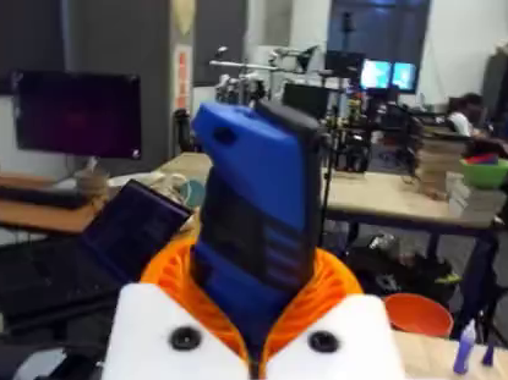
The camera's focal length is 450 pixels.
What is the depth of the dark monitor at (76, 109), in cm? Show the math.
True size ≈ 34.0 cm
Endpoints: (75, 154), (78, 73)
Size in pixels = √((78 - 75)² + (154 - 73)²) = 81 px
Depth = focal length · true size / size in pixels = 450 · 34.0 / 81 = 188.9 cm
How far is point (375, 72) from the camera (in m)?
6.07
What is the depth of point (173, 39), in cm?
294.3
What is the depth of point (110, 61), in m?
3.00
